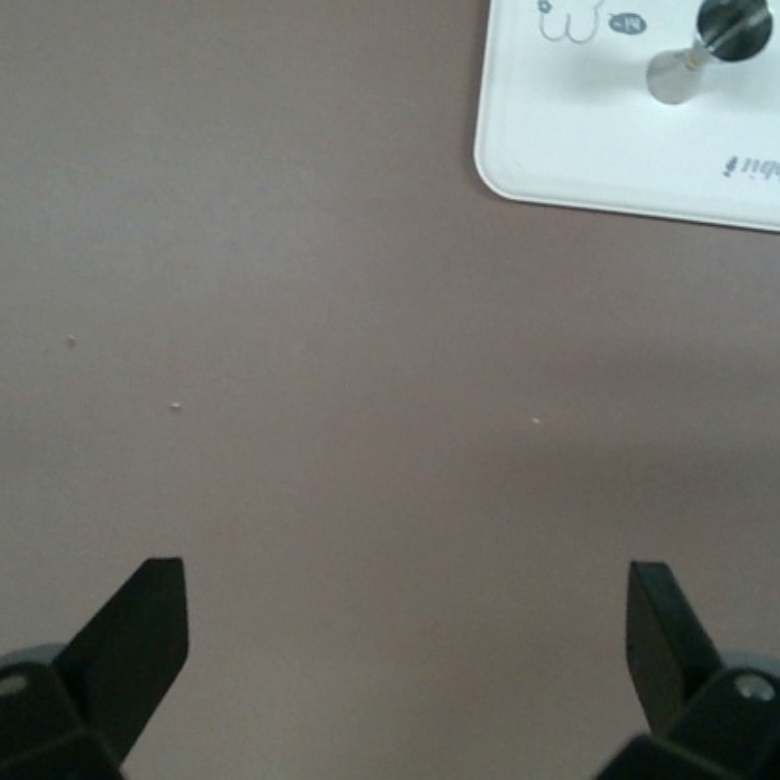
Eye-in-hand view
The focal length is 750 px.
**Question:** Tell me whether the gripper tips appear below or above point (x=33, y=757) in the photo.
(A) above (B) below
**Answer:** A

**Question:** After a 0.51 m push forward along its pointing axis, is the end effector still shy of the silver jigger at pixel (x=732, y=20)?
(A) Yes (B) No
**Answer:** B

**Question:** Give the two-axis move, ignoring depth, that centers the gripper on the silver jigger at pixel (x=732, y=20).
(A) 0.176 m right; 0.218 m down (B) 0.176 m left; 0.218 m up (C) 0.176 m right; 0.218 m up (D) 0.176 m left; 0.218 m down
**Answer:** C

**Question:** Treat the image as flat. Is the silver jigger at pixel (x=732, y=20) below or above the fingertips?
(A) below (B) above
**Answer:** B

